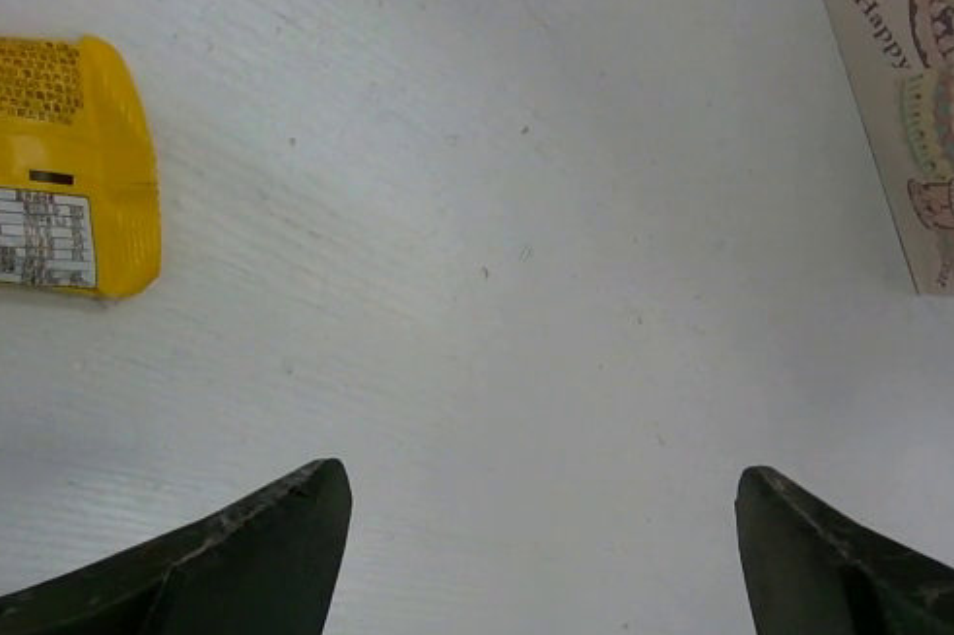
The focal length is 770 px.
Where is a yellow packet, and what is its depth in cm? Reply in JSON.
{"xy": [57, 148], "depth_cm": 18.2}
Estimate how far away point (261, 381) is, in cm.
23.5
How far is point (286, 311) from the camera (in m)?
0.237
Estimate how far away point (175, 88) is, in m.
0.210
